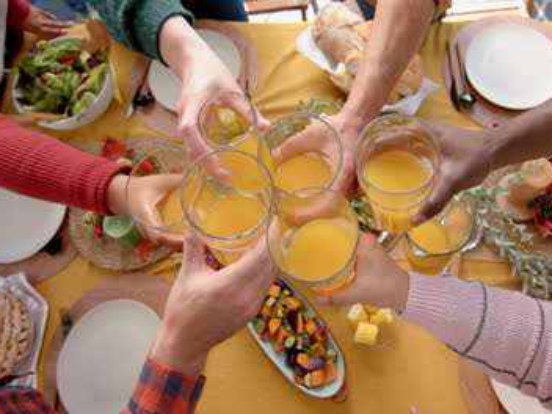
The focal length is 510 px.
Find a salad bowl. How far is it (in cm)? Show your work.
Position in the image: (63, 82)
Edge pixels: (14, 76), (113, 90)
Size in the image = √((113 - 14)² + (90 - 76)²) = 100 px
Actual size ≈ 26.2 cm
Depth = focal length × actual size / size in the image = 510 × 26.2 / 100 = 133.6 cm
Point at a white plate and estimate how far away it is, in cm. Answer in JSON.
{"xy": [10, 225], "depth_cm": 124.7}
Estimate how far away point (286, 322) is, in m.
1.100
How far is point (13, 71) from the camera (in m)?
1.381
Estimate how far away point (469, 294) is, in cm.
95.4
